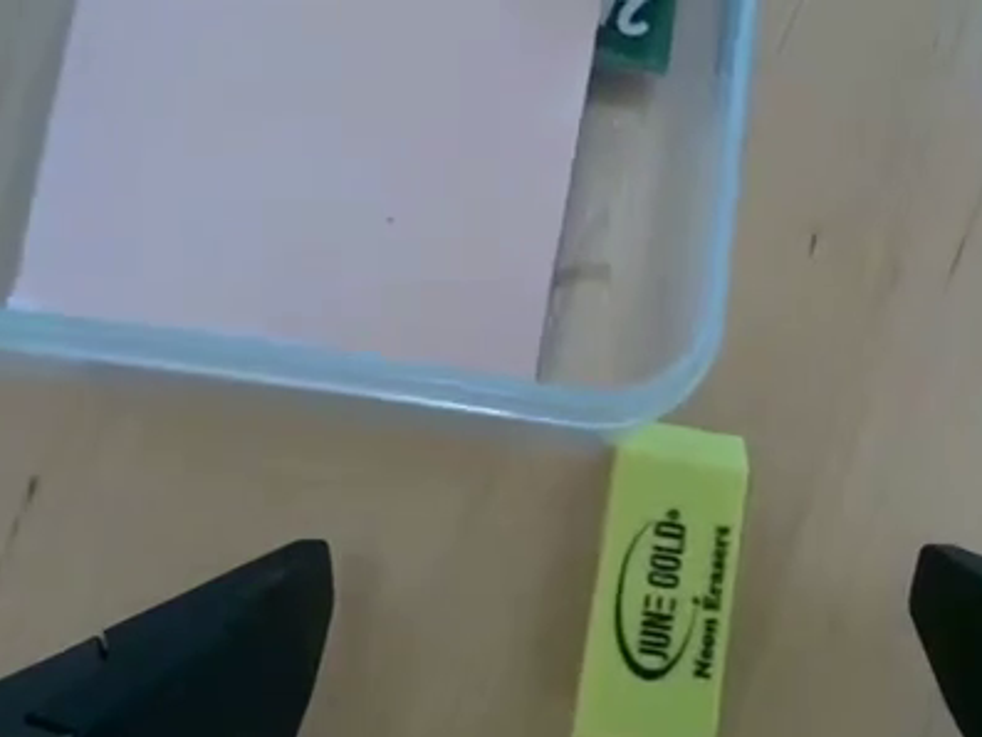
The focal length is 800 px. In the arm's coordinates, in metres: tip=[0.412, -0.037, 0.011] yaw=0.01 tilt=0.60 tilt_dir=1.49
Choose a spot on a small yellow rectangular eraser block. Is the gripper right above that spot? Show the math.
Small yellow rectangular eraser block: at (664, 592)
Going straight down, the gripper lands at: (610, 597)
Offset right in the image ≈ 0.008 m
Offset up in the image ≈ 0.001 m
Image right, in the arm's axes = (cos(yaw), sin(yaw)) = (cos(0.01), sin(0.01)) = (1.000, 0.010)
Image up, in the arm's axes = (-sin(yaw), cos(yaw)) = (-0.010, 1.000)
Move = offset right × image right + offset up × image up = 0.008 × (1.000, 0.010) + 0.001 × (-0.010, 1.000) = (0.008, 0.001) m
New position = tip + move = (0.412, -0.037) + (0.008, 0.001) = (0.420, -0.036) m
Length of the move = √(0.008² + 0.001²) = 0.008 m
Lined up (within 0.02 m)? 0.008 < 0.02, so yes
